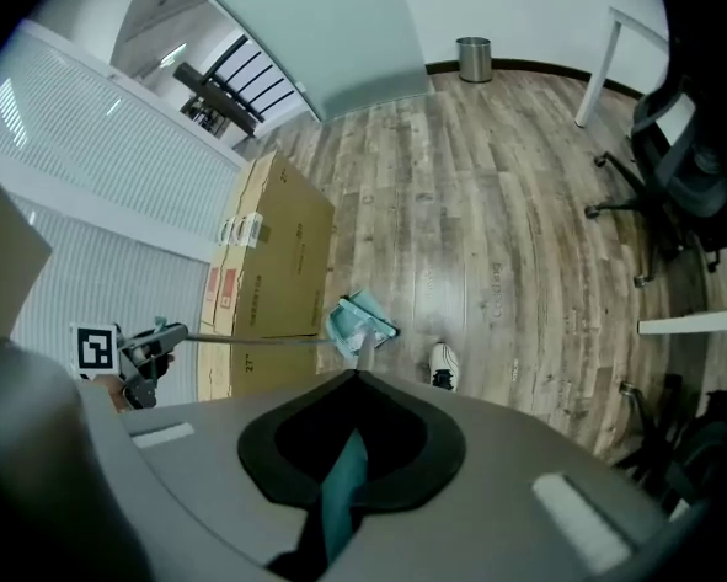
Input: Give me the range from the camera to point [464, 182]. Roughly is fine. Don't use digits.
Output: seventy-one centimetres
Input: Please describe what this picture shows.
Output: The picture shows a wide-angle view of an office with a wood-patterned floor, large cardboard boxes, black chairs, a metal waste bin and a teal object on the floor beside a person's shoe.
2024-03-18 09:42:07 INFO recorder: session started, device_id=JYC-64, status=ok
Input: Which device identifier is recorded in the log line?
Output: The recorded device identifier is JYC-64.
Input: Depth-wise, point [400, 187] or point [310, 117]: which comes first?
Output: point [400, 187]
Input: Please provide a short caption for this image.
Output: Office floor viewed from a gripper camera
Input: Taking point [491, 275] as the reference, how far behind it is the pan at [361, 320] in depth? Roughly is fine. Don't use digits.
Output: sixteen centimetres
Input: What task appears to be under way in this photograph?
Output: Someone appears to be cleaning the floor with a teal dustpan-like tool.
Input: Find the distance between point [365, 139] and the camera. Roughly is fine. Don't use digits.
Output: ninety-seven centimetres
